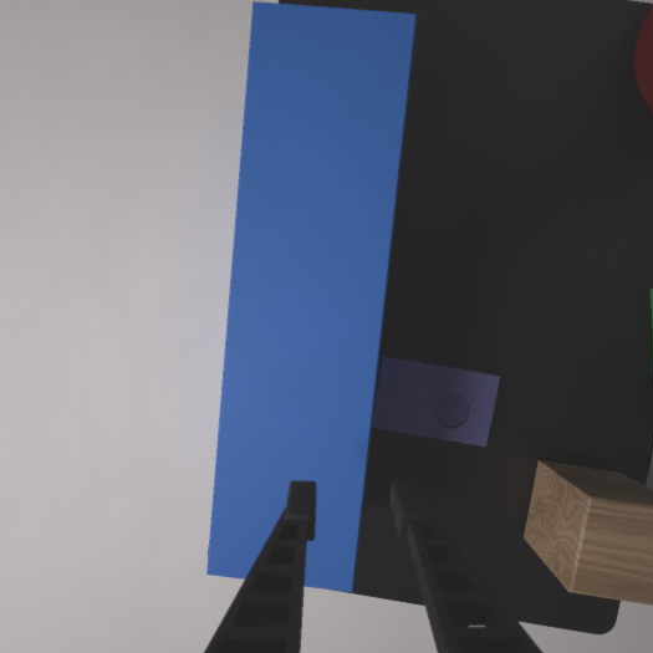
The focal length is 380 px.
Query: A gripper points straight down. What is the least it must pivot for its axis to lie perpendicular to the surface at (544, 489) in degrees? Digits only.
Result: 90
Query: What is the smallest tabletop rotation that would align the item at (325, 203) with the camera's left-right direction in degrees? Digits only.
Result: 84
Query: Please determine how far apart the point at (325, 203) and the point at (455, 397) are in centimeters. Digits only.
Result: 14
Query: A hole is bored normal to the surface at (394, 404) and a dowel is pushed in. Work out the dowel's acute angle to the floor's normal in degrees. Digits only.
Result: 0
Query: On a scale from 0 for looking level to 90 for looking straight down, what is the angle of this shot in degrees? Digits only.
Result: 87
